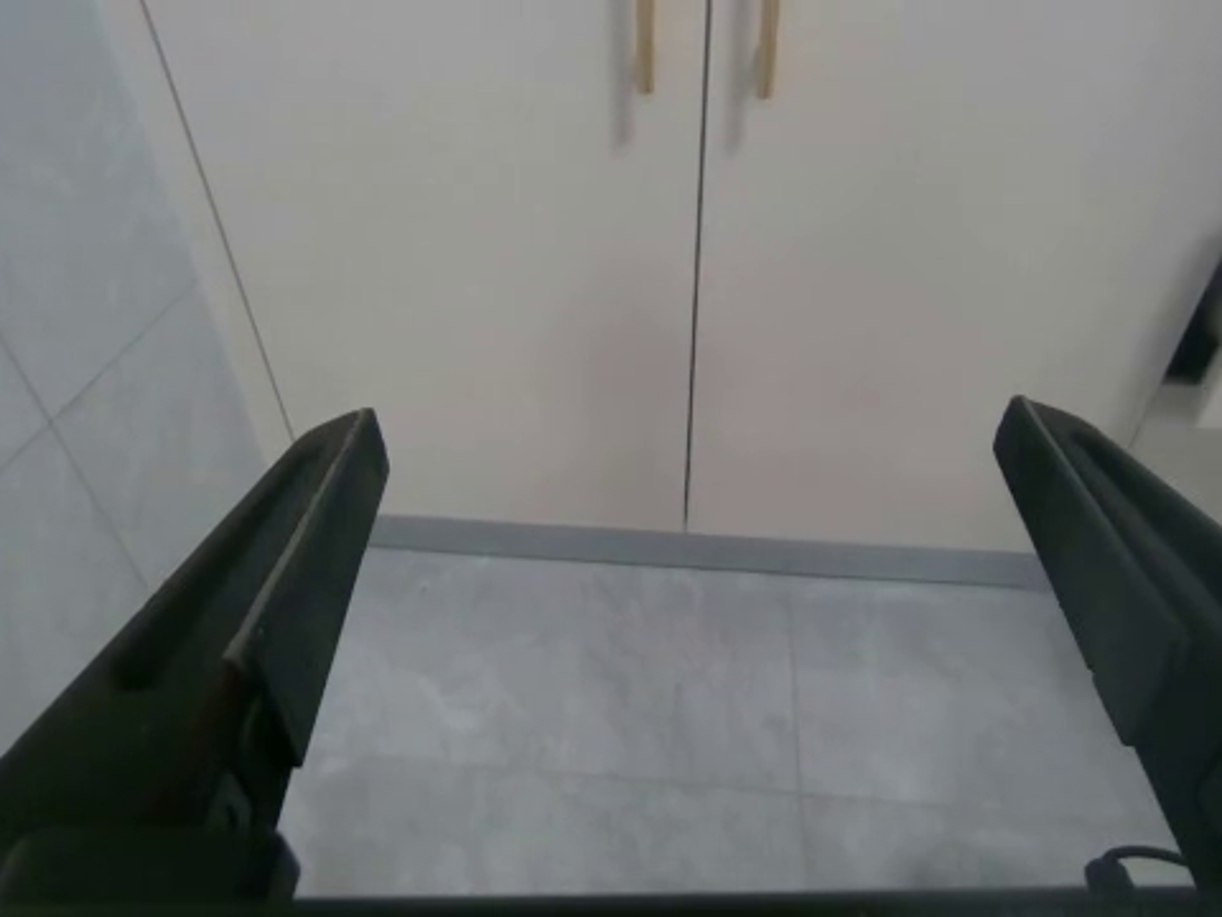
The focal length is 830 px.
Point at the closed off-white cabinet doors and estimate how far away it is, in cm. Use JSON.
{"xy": [584, 255], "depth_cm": 66.2}
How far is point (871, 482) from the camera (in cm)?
79.2
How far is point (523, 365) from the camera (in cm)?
73.6
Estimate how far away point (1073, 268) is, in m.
0.628
